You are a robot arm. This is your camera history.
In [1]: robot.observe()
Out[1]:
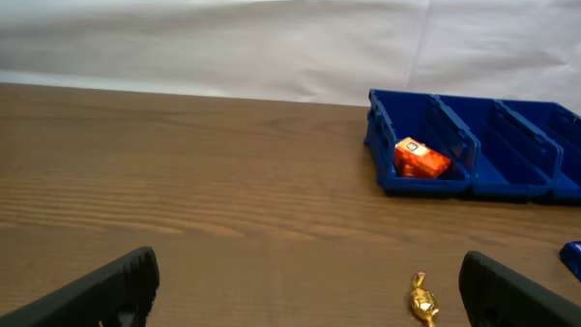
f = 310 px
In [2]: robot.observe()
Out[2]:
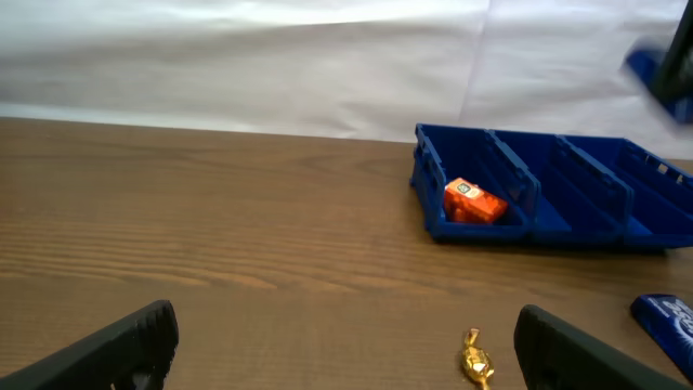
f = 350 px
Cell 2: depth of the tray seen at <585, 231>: 36.9cm
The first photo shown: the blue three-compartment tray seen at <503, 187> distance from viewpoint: 36.9cm
